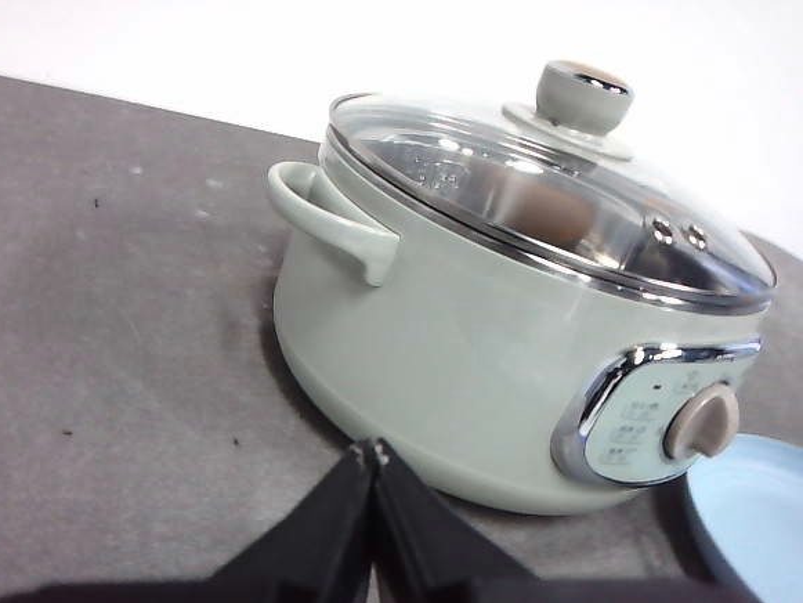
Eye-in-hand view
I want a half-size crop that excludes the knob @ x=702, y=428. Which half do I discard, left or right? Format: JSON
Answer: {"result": "right"}
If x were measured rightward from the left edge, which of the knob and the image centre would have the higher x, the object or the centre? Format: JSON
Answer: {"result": "the object"}
